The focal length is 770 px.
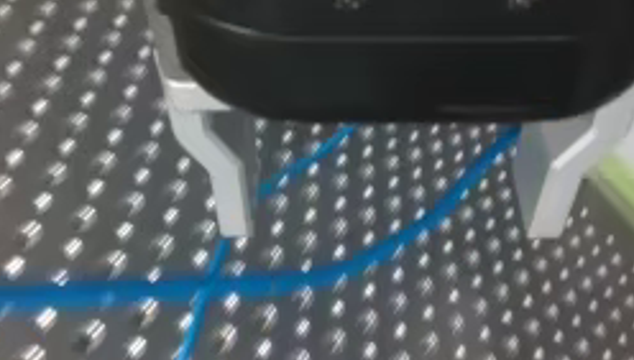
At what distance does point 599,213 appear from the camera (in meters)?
0.452

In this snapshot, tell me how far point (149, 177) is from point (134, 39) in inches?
3.11

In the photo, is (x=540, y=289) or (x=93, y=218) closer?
(x=93, y=218)

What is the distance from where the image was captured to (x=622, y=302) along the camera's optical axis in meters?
0.401

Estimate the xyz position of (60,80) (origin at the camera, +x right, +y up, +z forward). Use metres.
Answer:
(-0.100, 0.039, 0.304)

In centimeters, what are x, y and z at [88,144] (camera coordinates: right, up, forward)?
(-8.5, 1.3, 29.0)

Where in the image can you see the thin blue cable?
[39, 294]

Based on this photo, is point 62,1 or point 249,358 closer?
point 249,358

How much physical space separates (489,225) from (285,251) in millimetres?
125

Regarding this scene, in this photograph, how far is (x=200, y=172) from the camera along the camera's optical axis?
0.308 m

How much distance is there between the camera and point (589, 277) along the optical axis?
0.400 m

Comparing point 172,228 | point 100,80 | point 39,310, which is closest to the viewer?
point 39,310

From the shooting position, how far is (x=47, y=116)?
11.38 inches

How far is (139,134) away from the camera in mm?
306

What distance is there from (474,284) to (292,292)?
0.325 feet

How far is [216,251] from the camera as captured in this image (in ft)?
0.935

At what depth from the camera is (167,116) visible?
0.320 metres

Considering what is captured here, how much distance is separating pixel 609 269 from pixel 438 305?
14.0 cm
